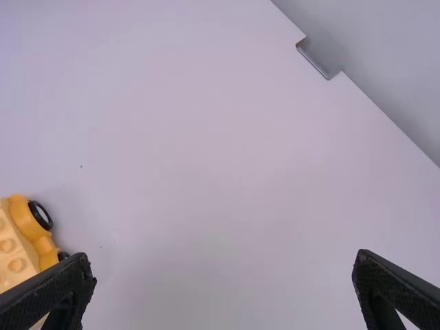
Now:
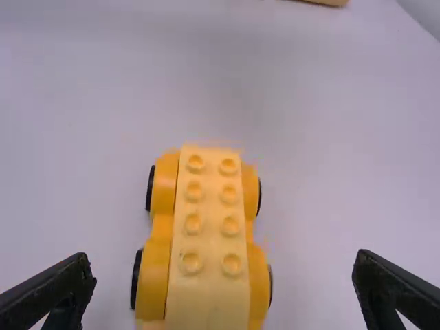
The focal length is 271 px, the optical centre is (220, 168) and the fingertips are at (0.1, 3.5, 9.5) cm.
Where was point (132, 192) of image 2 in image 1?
out of view
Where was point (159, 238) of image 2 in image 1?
out of view
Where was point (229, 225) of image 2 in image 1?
[16, 263]
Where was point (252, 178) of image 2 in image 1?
[21, 207]
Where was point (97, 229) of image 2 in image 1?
out of view
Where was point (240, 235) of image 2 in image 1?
[26, 264]
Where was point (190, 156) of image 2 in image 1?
out of view
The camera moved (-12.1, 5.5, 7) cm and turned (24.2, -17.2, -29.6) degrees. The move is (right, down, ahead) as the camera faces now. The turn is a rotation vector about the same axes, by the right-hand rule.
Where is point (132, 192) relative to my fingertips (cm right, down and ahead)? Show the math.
In image 1: out of view, so can't triangulate
Depth by eye ≈ 16.2 cm
Right of the camera = (x - centre x) * depth / focal length = (132 - 220) * 16.2 / 271 = -5.3 cm
Down from the camera = (y - centre y) * depth / focal length = (192 - 168) * 16.2 / 271 = 1.4 cm
Offset = (right, down, depth) - fingertips = (-5.3, 1.4, 16.2) - (0.1, 3.5, 9.5) = (-5.4, -2.1, 6.7) cm
Between the fingers? no
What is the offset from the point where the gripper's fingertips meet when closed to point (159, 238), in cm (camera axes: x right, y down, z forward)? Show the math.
In image 1: out of view, so can't triangulate
Depth by eye ≈ 11.7 cm
Right of the camera = (x - centre x) * depth / focal length = (159 - 220) * 11.7 / 271 = -2.6 cm
Down from the camera = (y - centre y) * depth / focal length = (238 - 168) * 11.7 / 271 = 3.0 cm
Offset = (right, down, depth) - fingertips = (-2.6, 3.0, 11.7) - (0.1, 3.5, 9.5) = (-2.7, -0.5, 2.2) cm
Between the fingers? no
